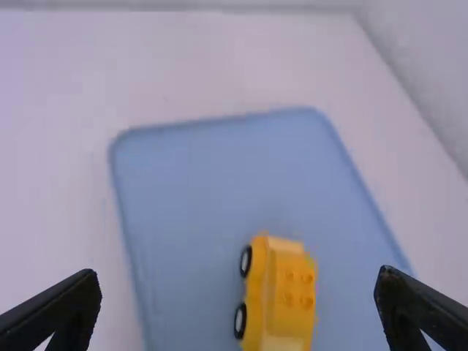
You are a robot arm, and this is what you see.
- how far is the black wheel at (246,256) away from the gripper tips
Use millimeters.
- About 163 millimeters.
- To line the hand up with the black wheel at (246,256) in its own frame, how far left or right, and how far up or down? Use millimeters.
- Right 9 millimeters and down 100 millimeters.
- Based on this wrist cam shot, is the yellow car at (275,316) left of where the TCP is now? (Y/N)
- N.
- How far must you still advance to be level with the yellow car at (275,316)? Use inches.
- About 2.6 inches.
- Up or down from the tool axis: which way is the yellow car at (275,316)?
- Down.
